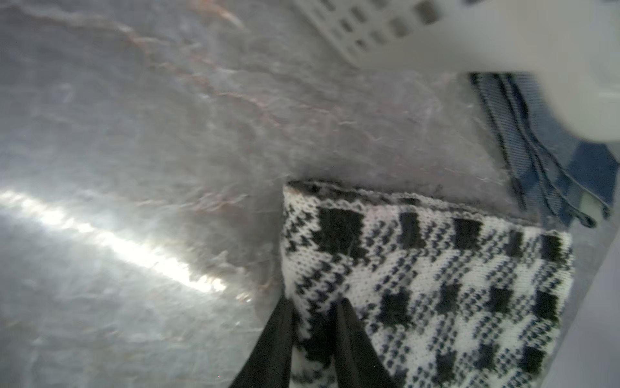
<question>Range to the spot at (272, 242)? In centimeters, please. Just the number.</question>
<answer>13.0</answer>
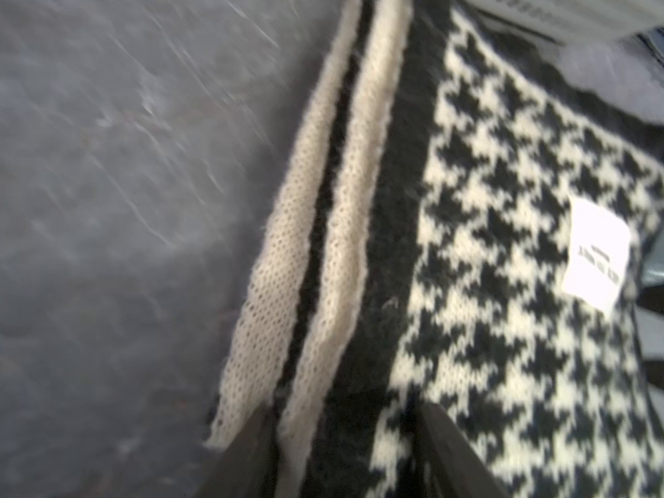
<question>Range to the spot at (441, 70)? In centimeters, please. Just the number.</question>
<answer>11.0</answer>
